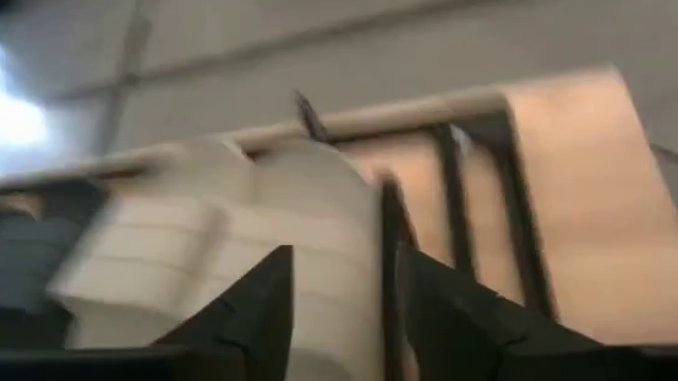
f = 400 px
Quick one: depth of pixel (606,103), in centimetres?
29.8 cm
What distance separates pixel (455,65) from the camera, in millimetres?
1331 mm
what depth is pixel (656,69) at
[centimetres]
111.7 cm
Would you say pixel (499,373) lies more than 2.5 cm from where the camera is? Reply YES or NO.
YES
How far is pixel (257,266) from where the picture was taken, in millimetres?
87 mm
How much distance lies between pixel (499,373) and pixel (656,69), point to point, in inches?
54.6 in
